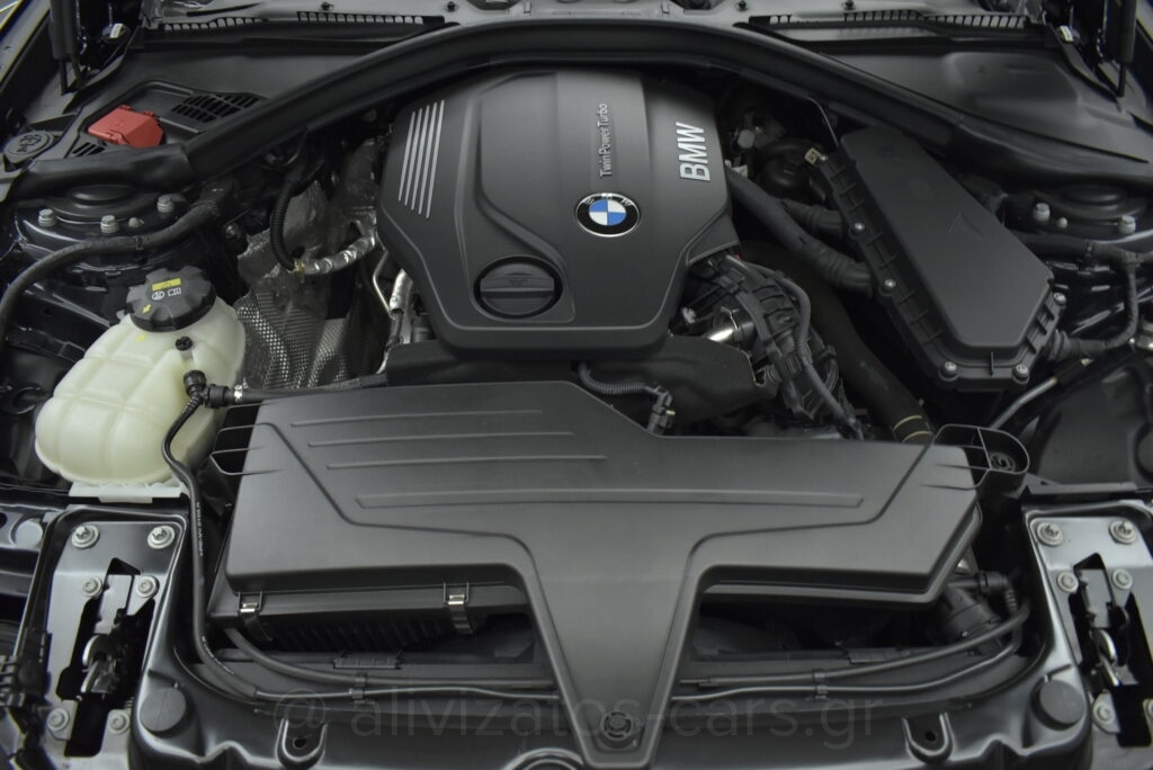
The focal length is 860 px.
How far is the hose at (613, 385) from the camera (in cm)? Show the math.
Edge pixels: (576, 371), (648, 392)
Actual size ≈ 7.4 cm
Size in pixels = sqrt((648 - 576)^2 + (392 - 371)^2) = 75 px
Depth = focal length * actual size / size in pixels = 860 * 7.4 / 75 = 84.9 cm
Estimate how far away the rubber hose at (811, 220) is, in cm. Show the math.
Edge pixels: (782, 206), (841, 218)
Actual size ≈ 6.9 cm
Size in pixels = sqrt((841 - 782)^2 + (218 - 206)^2) = 60 px
Depth = focal length * actual size / size in pixels = 860 * 6.9 / 60 = 98.9 cm
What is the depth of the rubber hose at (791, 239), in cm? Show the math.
Edge pixels: (727, 183), (872, 291)
Actual size ≈ 20.7 cm
Size in pixels = sqrt((872 - 727)^2 + (291 - 183)^2) = 181 px
Depth = focal length * actual size / size in pixels = 860 * 20.7 / 181 = 98.4 cm
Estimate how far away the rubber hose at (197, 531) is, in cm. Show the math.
Edge pixels: (185, 405), (245, 700)
Actual size ≈ 26.0 cm
Size in pixels = sqrt((245 - 185)^2 + (700 - 405)^2) = 301 px
Depth = focal length * actual size / size in pixels = 860 * 26.0 / 301 = 74.3 cm
